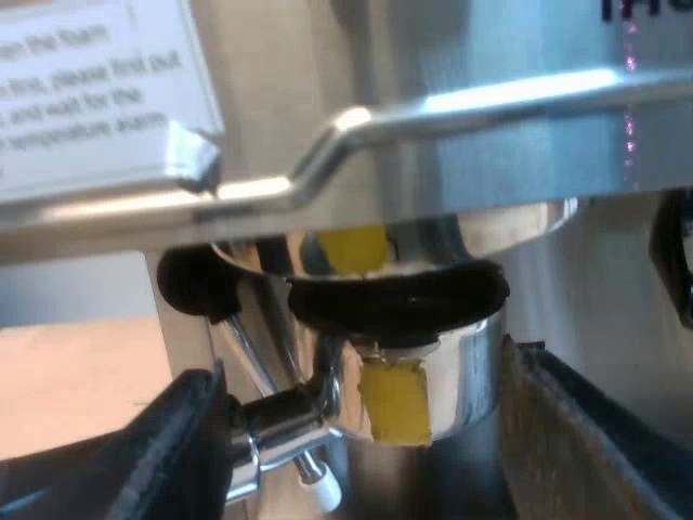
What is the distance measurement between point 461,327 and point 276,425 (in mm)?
63

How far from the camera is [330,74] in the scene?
0.096 m

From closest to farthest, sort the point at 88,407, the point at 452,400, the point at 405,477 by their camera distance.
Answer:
1. the point at 452,400
2. the point at 405,477
3. the point at 88,407

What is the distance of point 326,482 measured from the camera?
0.244 metres

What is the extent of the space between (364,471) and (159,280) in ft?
0.349

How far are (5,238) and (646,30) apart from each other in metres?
0.103

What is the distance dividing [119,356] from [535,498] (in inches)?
21.98

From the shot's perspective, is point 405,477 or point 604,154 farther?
point 405,477

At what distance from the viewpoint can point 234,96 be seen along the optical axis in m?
0.098

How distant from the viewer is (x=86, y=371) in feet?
1.943

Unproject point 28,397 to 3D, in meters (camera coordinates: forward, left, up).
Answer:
(0.566, 0.278, -0.106)

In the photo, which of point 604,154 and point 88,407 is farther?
point 88,407

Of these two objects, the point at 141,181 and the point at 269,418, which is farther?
the point at 269,418

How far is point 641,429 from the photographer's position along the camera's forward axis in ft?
0.278

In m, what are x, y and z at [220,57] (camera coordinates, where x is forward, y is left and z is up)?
(0.096, 0.020, 0.031)

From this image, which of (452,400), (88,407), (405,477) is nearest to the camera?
(452,400)

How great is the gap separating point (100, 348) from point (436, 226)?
1.902 feet

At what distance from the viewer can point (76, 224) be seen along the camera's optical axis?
0.108 m

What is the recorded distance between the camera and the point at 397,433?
0.171 metres

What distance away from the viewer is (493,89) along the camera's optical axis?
0.095 m

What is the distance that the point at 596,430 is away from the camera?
0.279 feet

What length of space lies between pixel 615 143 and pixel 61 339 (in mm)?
665

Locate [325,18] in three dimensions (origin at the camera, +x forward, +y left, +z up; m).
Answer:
(0.093, 0.004, 0.035)
